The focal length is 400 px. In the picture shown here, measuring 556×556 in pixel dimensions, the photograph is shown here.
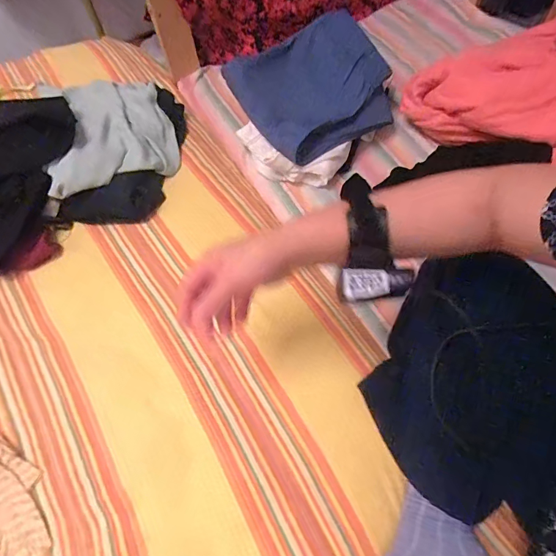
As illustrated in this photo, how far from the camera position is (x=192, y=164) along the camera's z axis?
0.77 meters

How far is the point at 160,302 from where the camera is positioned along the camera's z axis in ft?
2.06

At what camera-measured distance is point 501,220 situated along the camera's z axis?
32.8cm

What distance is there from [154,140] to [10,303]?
0.36 metres

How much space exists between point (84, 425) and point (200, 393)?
156 mm

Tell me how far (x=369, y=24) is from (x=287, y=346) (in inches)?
33.00

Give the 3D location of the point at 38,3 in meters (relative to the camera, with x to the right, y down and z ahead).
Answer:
(-0.755, -0.866, 1.259)

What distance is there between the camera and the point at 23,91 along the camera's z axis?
86.9cm

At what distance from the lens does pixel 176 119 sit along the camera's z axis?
79.8 cm

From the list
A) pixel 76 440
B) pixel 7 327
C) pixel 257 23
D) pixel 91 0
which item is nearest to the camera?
pixel 76 440

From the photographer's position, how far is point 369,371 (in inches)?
22.60

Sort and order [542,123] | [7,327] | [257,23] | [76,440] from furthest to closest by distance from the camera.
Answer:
[257,23]
[542,123]
[7,327]
[76,440]

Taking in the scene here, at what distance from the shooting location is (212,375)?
56.5cm

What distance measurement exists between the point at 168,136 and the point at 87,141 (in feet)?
0.46

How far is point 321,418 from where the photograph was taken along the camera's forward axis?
1.764 feet

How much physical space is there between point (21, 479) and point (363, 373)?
0.46 m

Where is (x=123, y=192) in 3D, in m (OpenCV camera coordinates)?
(-0.263, -0.145, 0.688)

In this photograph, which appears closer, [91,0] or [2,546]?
[2,546]

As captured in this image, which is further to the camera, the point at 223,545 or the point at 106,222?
the point at 106,222

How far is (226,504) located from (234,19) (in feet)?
2.95

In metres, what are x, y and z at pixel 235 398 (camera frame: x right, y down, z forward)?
(-0.057, 0.162, 0.550)

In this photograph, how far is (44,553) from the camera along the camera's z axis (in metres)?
0.48

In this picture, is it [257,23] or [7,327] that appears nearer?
[7,327]
